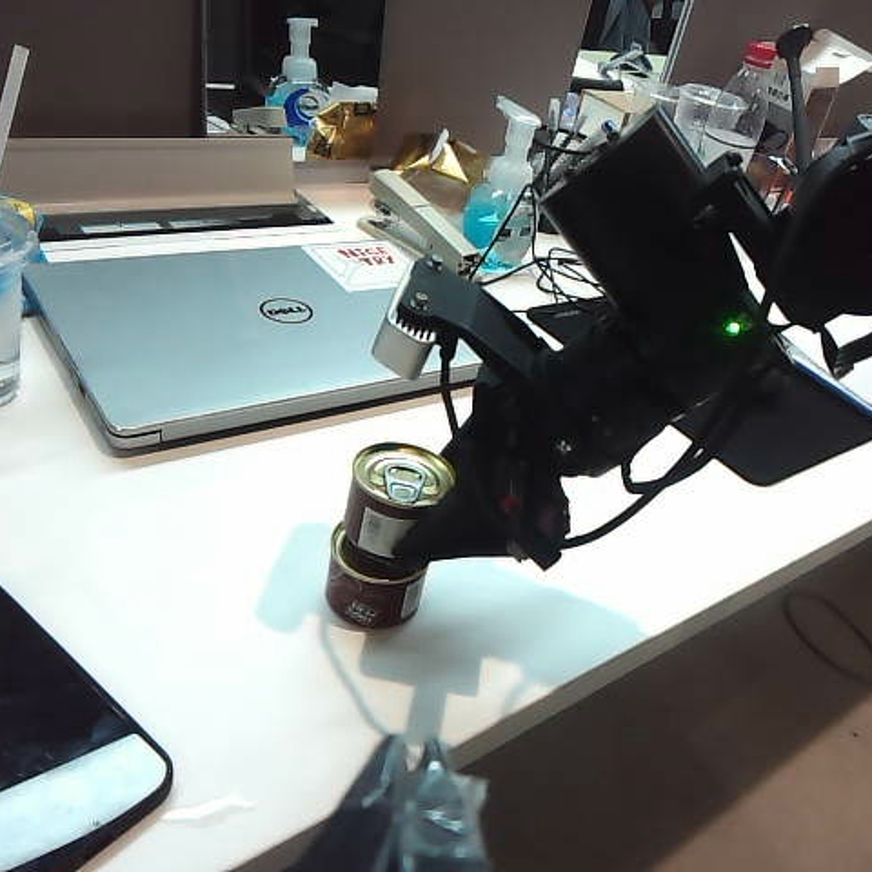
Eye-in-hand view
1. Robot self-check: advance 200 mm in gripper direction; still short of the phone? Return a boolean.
False
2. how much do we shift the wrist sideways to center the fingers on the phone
178 mm to the left
